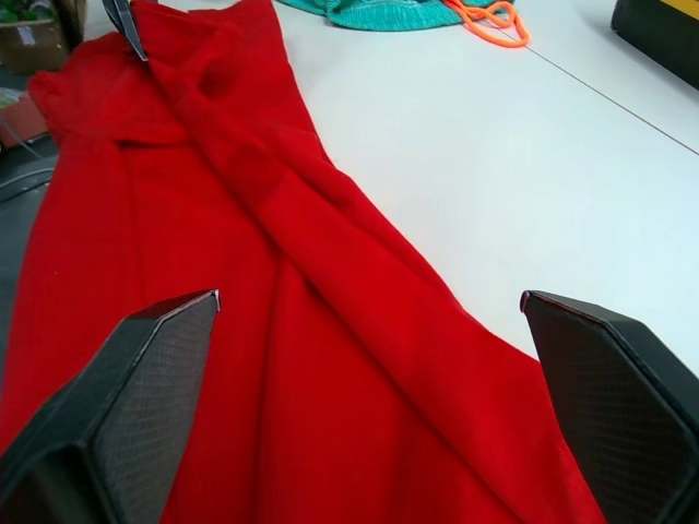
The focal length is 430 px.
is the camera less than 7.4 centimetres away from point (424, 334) No
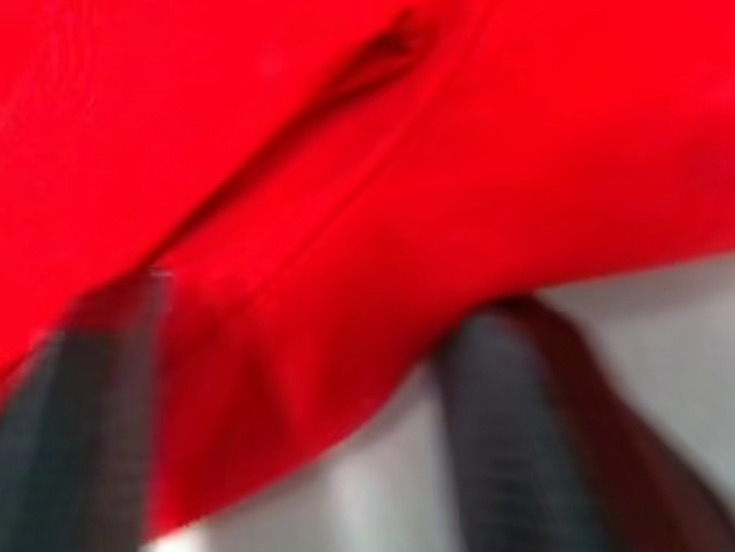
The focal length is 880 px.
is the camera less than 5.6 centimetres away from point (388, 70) No
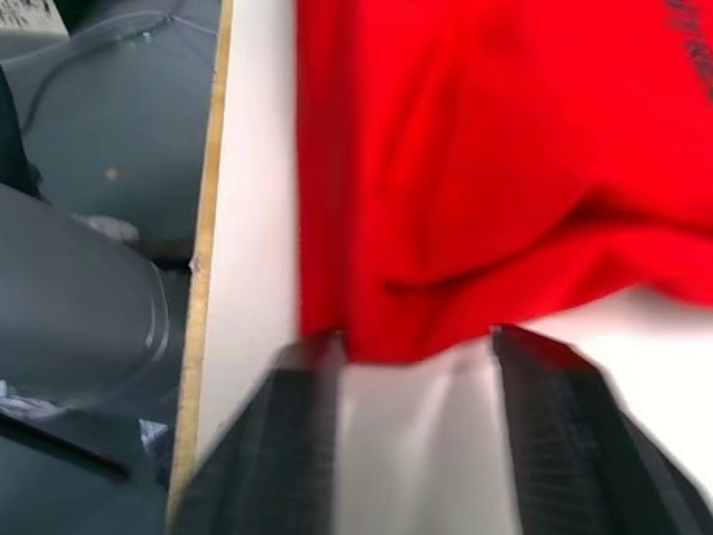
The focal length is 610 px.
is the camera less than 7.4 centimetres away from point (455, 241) No
